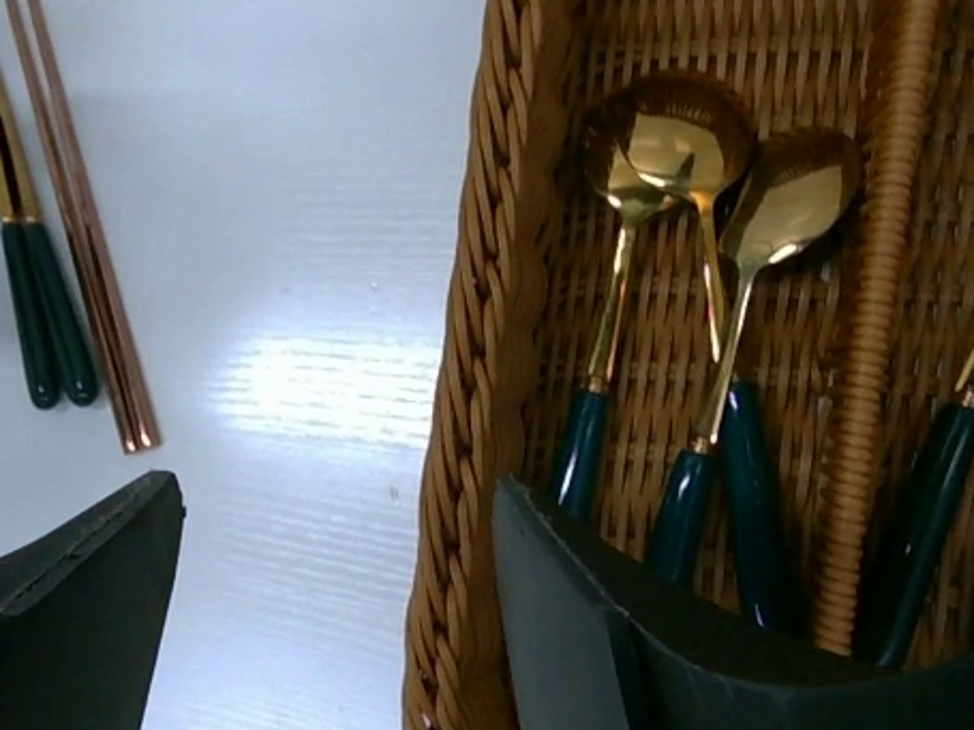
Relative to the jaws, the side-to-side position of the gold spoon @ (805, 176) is 133 millimetres to the right.
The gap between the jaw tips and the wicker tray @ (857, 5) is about 229 millimetres.
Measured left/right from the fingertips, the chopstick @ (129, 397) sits 89 millimetres to the left.
